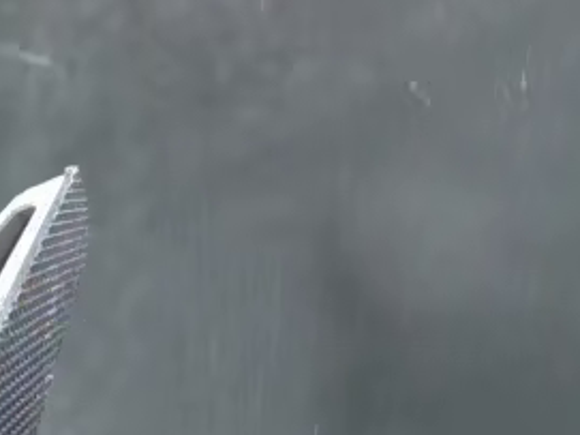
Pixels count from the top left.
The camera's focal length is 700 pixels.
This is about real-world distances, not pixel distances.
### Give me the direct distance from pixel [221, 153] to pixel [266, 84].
3.6 centimeters.

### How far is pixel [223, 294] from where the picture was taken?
22.6 centimeters.

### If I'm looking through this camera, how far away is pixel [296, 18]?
28.6 centimeters.

